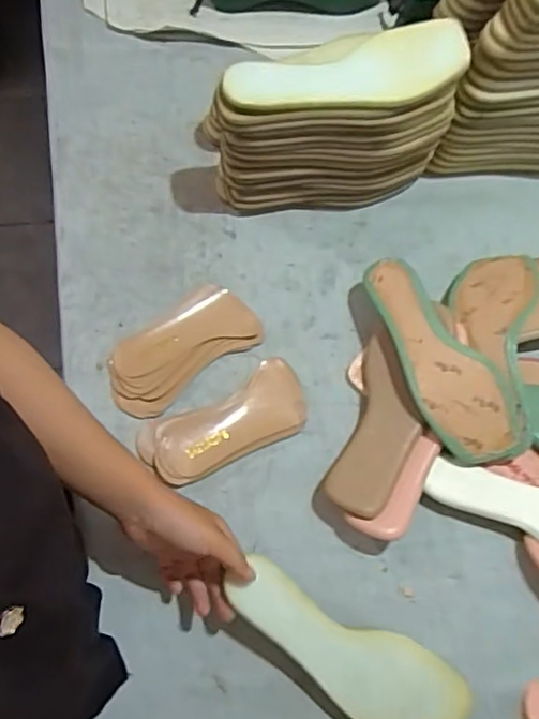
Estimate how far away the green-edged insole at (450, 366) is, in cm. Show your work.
Opposite edges: (370, 266), (513, 457)
True size ≈ 23.9 cm
Size in pixels = √((513 - 370)² + (457 - 266)²) = 239 px
Focal length ≈ 630 px
Distance = focal length × true size / size in pixels = 630 × 23.9 / 239 = 63.0 cm
